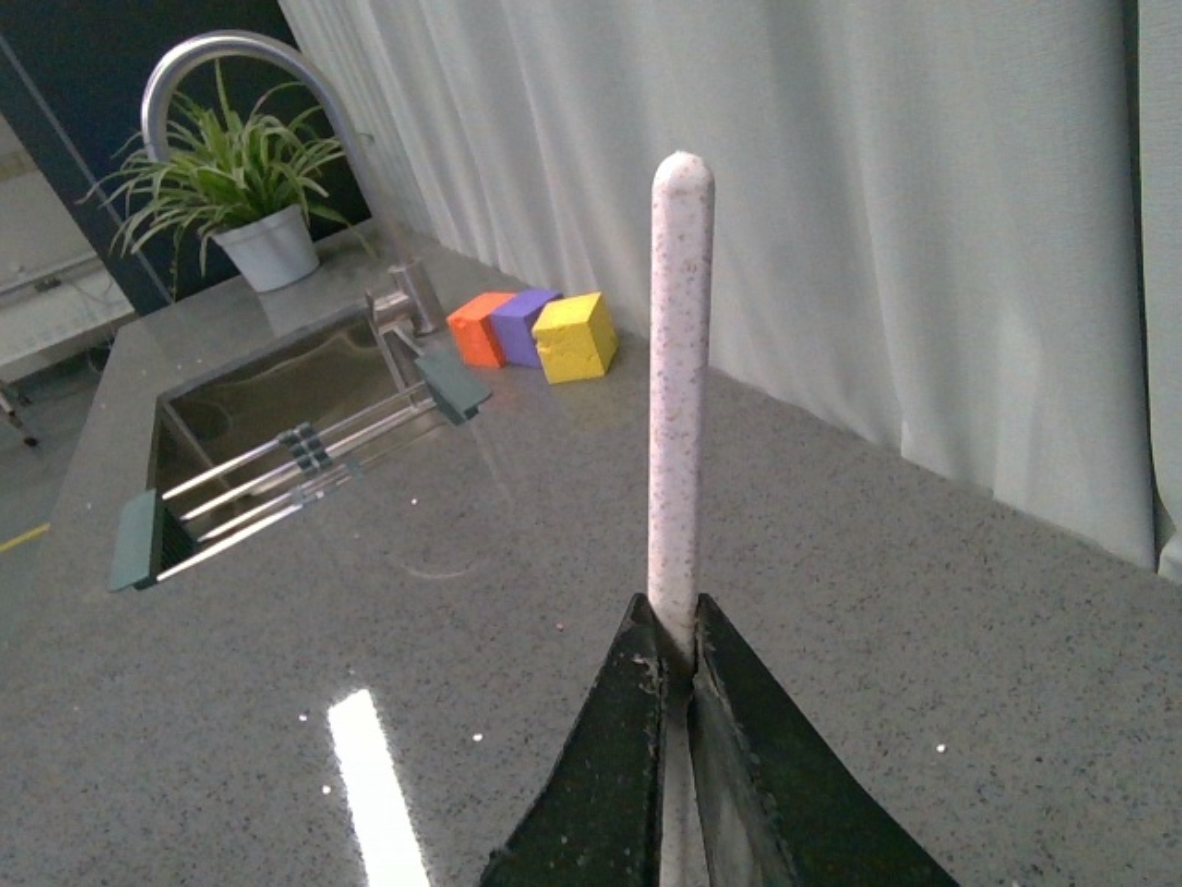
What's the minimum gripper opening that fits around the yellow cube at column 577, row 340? The yellow cube at column 577, row 340 measures 75 mm across.
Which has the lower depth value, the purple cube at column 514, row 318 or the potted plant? Between the potted plant and the purple cube at column 514, row 318, the nearer to the camera turns out to be the purple cube.
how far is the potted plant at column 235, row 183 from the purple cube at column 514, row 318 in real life The segment joining the purple cube at column 514, row 318 and the potted plant at column 235, row 183 has a length of 742 mm.
